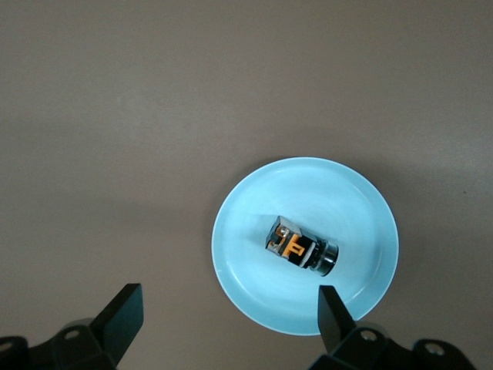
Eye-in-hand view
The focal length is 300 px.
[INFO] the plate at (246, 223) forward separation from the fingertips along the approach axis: 0.154 meters
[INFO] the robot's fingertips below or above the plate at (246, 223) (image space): below
